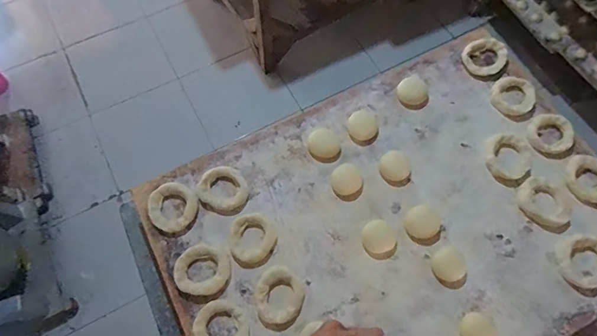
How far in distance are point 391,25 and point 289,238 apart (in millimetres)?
1706

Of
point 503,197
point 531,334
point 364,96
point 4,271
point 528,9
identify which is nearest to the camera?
point 531,334

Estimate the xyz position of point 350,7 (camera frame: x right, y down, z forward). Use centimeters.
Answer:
(22.8, -70.7, 179.3)

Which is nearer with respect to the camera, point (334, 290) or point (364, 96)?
point (334, 290)

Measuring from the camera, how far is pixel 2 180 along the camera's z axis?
1.637 m

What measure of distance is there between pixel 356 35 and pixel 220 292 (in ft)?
5.426

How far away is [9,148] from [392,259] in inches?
68.91

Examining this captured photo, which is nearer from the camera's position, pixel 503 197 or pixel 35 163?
pixel 503 197

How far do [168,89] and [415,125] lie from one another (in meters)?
1.476

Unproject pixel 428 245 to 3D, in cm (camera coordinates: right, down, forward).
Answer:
(17.1, 10.2, 53.7)

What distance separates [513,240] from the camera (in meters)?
0.538

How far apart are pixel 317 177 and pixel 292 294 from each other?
0.535ft

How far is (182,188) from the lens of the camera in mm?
559

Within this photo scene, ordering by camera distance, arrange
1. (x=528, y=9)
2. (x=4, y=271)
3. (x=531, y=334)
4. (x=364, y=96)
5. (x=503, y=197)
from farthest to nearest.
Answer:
1. (x=528, y=9)
2. (x=4, y=271)
3. (x=364, y=96)
4. (x=503, y=197)
5. (x=531, y=334)

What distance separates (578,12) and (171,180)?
5.574 ft

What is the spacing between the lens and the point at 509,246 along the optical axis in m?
0.536

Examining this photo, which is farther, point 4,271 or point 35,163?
point 35,163

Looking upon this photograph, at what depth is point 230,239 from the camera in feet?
1.748

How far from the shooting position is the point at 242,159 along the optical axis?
1.922 feet

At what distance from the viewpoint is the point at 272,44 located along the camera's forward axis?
164.1 cm

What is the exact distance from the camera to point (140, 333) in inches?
58.60

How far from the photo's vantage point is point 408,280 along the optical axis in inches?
20.50

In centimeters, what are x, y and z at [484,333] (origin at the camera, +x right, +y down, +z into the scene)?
(22.7, 20.1, 49.5)
